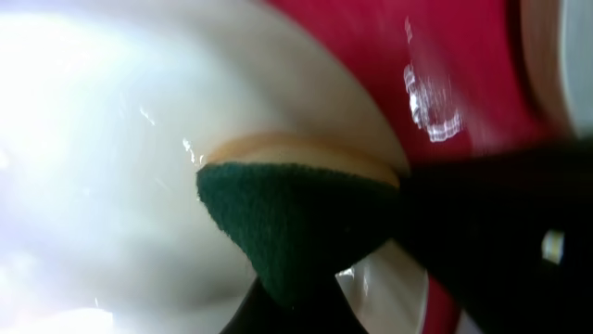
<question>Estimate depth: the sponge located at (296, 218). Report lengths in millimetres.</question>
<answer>71</answer>
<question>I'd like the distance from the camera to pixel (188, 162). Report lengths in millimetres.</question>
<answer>83</answer>
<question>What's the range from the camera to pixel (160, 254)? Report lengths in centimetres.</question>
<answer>8.6</answer>
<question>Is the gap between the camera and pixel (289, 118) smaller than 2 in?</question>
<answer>no</answer>
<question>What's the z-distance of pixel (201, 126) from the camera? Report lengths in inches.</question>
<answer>3.2</answer>
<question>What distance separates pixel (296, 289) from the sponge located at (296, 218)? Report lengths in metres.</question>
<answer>0.017</answer>
